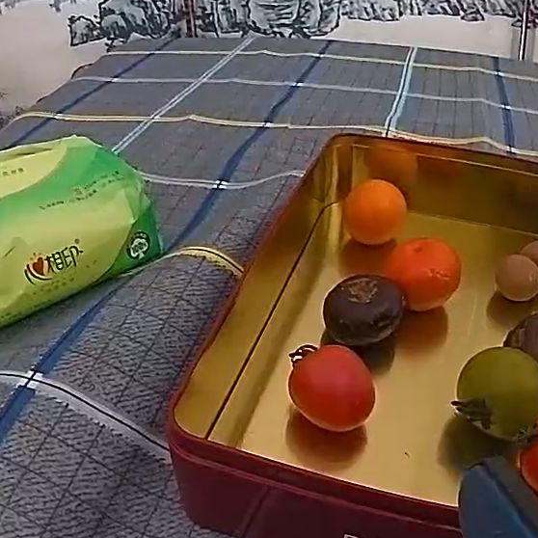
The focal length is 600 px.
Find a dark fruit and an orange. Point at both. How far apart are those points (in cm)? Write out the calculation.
Dark fruit: at (363, 309), depth ≈ 25.9 cm
Orange: at (373, 208), depth ≈ 31.4 cm
Gap in the image plane ≈ 5.7 cm
Depth gap = 31.4 - 25.9 = 5.5 cm
Total distance = √(gap in the image plane² + depth gap²) = √(5.7² + 5.5²) = 7.9 cm
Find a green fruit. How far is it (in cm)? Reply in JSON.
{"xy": [502, 387], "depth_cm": 20.5}
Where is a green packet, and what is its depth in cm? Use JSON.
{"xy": [25, 226], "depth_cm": 28.7}
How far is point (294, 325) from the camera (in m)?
0.286
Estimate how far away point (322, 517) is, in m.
0.171
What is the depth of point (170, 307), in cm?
27.5
